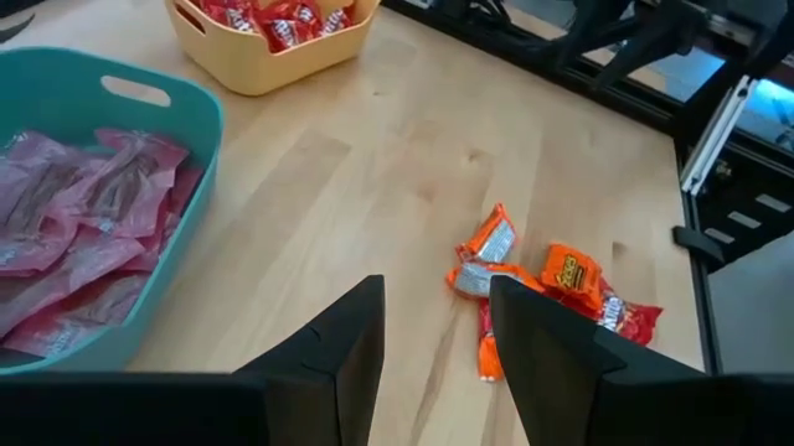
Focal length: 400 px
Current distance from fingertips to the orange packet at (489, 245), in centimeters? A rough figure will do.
25 cm
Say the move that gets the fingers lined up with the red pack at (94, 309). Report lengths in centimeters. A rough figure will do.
20 cm left, then 8 cm down
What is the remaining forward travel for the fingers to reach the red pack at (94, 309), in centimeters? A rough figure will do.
11 cm
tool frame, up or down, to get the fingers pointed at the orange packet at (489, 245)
down
